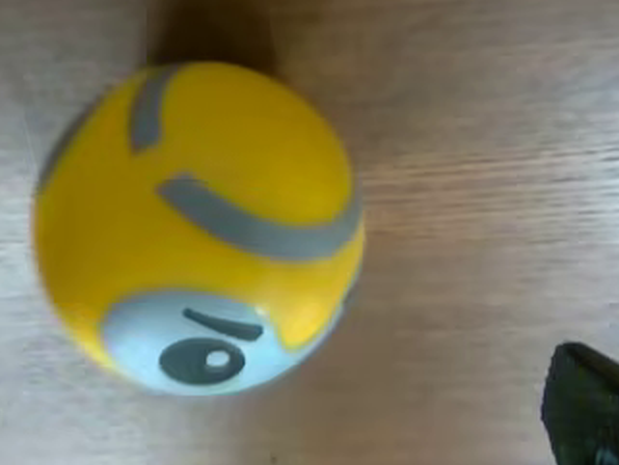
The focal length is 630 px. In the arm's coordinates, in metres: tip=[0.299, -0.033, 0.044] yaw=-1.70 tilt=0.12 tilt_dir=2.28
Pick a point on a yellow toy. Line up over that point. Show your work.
Yellow toy: pixel (199, 215)
Going straight down, the gripper lands at: (267, 372)
Error right in the picture ≈ -0.010 m
Error up in the picture ≈ 0.025 m
Picture right, in the arm's axes = (cos(yaw), sin(yaw)) = (cos(-1.70), sin(-1.70)) = (-0.129, -0.992)
Picture up, in the arm's axes = (-sin(yaw), cos(yaw)) = (0.992, -0.129)
Move = error right · picture right + error up · picture up = -0.010 · (-0.129, -0.992) + 0.025 · (0.992, -0.129) = (0.026, 0.007) m
New position = tip + move = (0.299, -0.033) + (0.026, 0.007) = (0.325, -0.026) m
Length of the move = √(0.026² + 0.007²) = 0.027 m
Lined up to begin with (within 0.02 m)? 0.027 ≥ 0.02, so no
